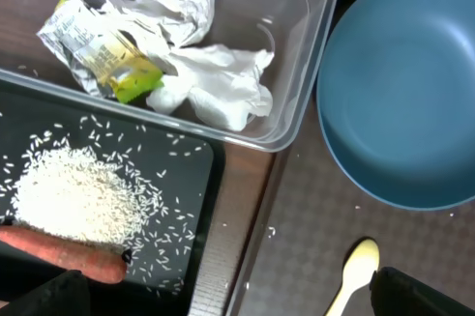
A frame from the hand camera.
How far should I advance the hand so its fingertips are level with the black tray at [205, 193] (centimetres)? Looking down the gripper's axis, the fingertips are behind the black tray at [205, 193] by 20 centimetres.
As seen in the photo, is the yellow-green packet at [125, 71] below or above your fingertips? In the photo, the yellow-green packet at [125, 71] is above the fingertips.
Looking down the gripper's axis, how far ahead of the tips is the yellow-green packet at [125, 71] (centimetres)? Measured along the approach axis, the fingertips are short of the yellow-green packet at [125, 71] by 21 centimetres.
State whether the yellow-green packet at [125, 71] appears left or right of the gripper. The yellow-green packet at [125, 71] is positioned to the gripper's left.
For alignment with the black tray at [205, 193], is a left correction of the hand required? yes
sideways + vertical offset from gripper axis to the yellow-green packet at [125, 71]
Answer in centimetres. The sideways and vertical offset from the gripper's axis to the yellow-green packet at [125, 71] is 9 centimetres to the left and 3 centimetres up.
